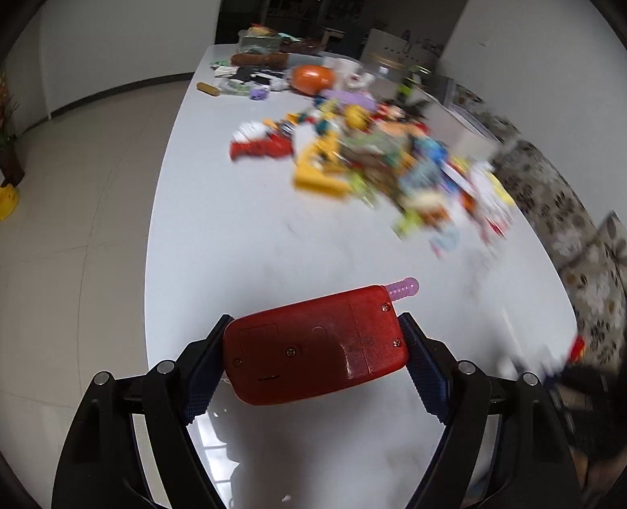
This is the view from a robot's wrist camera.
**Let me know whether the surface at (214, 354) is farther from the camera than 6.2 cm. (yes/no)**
Yes.

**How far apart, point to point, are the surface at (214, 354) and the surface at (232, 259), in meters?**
0.150 m.

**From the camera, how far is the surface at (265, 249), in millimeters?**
243 mm.

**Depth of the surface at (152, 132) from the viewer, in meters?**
1.448 m.

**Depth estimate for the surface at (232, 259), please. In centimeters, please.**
22.8 cm.

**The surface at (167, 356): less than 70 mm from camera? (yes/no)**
No.

